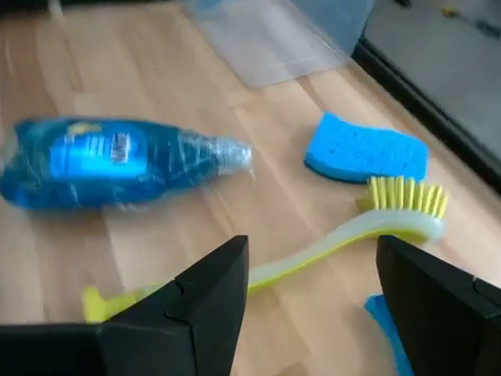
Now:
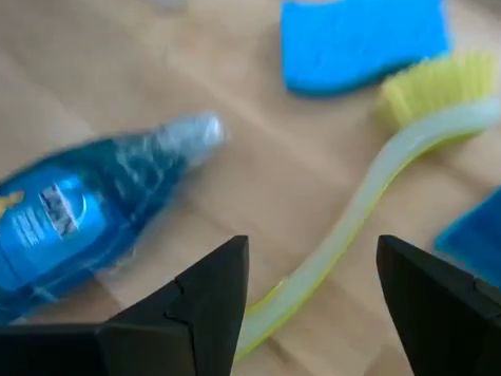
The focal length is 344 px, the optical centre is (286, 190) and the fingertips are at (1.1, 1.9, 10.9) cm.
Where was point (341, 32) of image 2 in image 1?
[354, 143]
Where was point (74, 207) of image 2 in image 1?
[131, 151]
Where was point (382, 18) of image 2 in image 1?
[384, 147]
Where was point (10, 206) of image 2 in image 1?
[91, 130]
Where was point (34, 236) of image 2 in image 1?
[95, 152]
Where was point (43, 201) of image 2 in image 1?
[114, 138]
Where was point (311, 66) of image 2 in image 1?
[328, 152]
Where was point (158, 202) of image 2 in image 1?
[185, 179]
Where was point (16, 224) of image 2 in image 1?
[88, 141]
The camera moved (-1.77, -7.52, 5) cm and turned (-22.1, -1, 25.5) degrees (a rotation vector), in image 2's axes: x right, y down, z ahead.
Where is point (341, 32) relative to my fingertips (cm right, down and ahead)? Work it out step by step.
Same point in image 1: (354, 143)
Lens distortion: small
Without the rotation = (354, 143) rotated by (22.1, 1, -25.5) degrees = (308, -36)
Disparity in y = -36 - 32 = -68 px
Pixels from centre = -36 - 190 = -226 px
Depth = (focal length * move down - pixels from centre * move ahead) / disparity = (344 * (-7.52) - (-226) * 5) / (-68) = (-2586.88 - (-1130)) / (-68) = -1456.88 / (-68) = 21.4 cm
Right of the camera = (x - centre x) * depth / focal length = (341 - 286) * 21.4 / 344 = 3.4 cm
Down from the camera = (y - centre y) * depth / focal length = (32 - 190) * 21.4 / 344 = -9.8 cm
Offset = (right, down, depth) - fingertips = (3.4, -9.8, 21.4) - (1.1, 1.9, 10.9) = (2.3, -11.7, 10.5) cm
Between the fingers? no
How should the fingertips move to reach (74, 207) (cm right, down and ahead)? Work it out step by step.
Same point in image 1: (131, 151)
Lens distortion: small
Without the rotation = (131, 151) rotated by (22.1, 1, -25.5) degrees = (93, 89)
Disparity in y = 89 - 207 = -118 px
Pixels from centre = 89 - 190 = -101 px
Depth = (focal length * move down - pixels from centre * move ahead) / disparity = (344 * (-7.52) - (-101) * 5) / (-118) = (-2586.88 - (-505)) / (-118) = -2081.88 / (-118) = 17.6 cm
Right of the camera: about -11.0 cm
Down from the camera: about 0.9 cm
Offset = (right, down, depth) - fingertips = (-11.0, 0.9, 17.6) - (1.1, 1.9, 10.9) = (-12.1, -1.0, 6.7) cm
Between the fingers? no
